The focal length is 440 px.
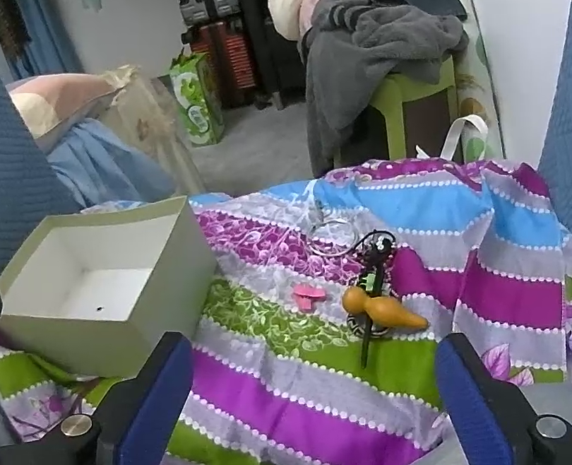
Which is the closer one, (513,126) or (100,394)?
(100,394)

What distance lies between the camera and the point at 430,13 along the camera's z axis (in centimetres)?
88.7

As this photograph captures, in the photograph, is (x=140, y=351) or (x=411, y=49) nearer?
(x=140, y=351)

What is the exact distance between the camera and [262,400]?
378mm

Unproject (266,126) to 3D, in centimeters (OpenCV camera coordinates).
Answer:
(-8.3, -43.9, 175.6)

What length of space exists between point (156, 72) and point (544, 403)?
2.63m

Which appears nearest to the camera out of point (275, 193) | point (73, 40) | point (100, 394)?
point (100, 394)

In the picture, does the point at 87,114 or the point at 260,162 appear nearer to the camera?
the point at 87,114

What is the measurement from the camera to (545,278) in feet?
1.31

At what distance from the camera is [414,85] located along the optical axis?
0.83m

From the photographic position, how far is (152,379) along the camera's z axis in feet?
0.31

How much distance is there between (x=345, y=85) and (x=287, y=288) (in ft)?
1.77

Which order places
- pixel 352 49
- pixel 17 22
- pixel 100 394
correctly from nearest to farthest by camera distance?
pixel 100 394, pixel 352 49, pixel 17 22

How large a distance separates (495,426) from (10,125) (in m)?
0.68

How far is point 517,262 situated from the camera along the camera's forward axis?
431mm

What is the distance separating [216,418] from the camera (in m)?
0.38

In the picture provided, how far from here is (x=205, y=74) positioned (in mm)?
1615

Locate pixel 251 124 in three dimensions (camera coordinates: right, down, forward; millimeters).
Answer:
(-148, -458, 1796)

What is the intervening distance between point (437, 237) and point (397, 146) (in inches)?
18.19

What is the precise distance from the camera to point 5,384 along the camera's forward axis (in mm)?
377

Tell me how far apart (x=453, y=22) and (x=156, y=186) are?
0.73 m

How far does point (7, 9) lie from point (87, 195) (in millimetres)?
1453

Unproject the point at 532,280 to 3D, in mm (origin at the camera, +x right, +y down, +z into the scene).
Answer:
(260, 53, 405)
